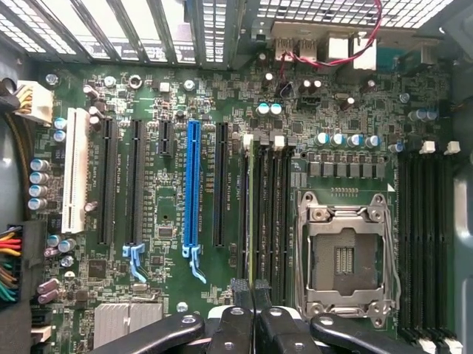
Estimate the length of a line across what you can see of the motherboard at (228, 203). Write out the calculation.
True span ≈ 30.6 cm
Edge pixels: (32, 209), (444, 198)
Apparent span = sqrt((444 - 32)^2 + (209 - 198)^2) = 412 px
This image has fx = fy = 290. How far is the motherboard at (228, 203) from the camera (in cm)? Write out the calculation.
Depth = focal length * true span / apparent span = 290 * 30.6 / 412 = 21.5 cm
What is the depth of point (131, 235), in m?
0.202
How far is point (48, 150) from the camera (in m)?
0.208
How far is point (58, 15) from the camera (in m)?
0.159
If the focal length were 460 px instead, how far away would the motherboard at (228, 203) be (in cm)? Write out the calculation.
Depth = focal length * true span / apparent span = 460 * 30.6 / 412 = 34.2 cm
